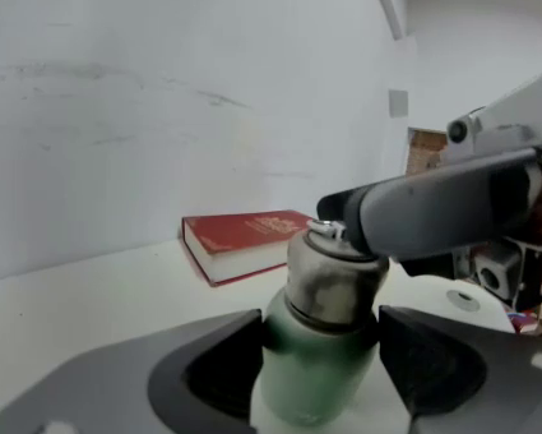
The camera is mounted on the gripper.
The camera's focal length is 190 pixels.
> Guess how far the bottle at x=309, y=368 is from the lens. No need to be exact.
9 centimeters.
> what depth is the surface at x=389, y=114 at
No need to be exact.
121 centimeters.
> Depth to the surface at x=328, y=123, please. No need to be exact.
66 centimeters.
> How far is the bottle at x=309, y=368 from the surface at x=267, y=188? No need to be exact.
48 centimeters.
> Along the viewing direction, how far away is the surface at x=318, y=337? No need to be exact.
9 centimeters.
